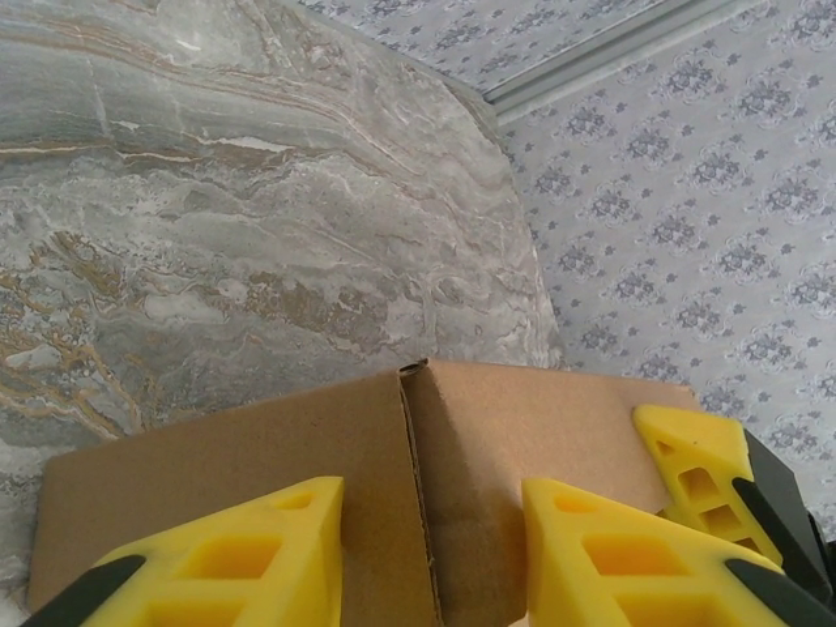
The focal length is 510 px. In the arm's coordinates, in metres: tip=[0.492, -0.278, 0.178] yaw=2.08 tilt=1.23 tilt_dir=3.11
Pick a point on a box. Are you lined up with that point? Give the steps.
Box: at (434, 443)
Spot straight below the gripper: (431, 507)
Offset right in the picture ≈ -0.005 m
Offset up in the picture ≈ 0.010 m
Picture right, in the arm's axes = (cos(yaw), sin(yaw)) = (cos(2.08), sin(2.08)) = (-0.487, 0.873)
Picture up, in the arm's axes = (-sin(yaw), cos(yaw)) = (-0.873, -0.487)
Move = offset right × picture right + offset up × picture up = -0.005 × (-0.487, 0.873) + 0.010 × (-0.873, -0.487) = (-0.006, -0.009) m
Goal = tip + move = (0.492, -0.278) + (-0.006, -0.009) = (0.486, -0.287) m
Length of the move = √((-0.006)² + (-0.009)²) = 0.011 m
Lined up (within 0.02 m)? 0.011 < 0.02, so yes
